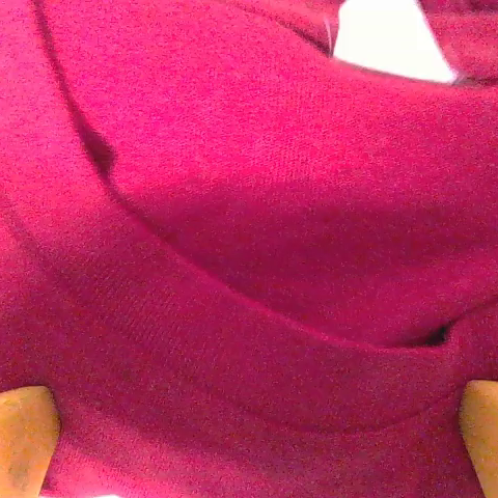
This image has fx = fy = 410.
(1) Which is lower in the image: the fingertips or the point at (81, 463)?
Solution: The point at (81, 463) is lower in the image.
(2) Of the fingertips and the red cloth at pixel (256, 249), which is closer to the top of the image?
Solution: The red cloth at pixel (256, 249) is nearer the top of the image than the fingertips.
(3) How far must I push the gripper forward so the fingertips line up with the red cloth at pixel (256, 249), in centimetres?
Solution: About 1.2 cm.
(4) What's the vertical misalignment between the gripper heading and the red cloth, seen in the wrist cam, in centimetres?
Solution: A correction of 3.3 cm up.
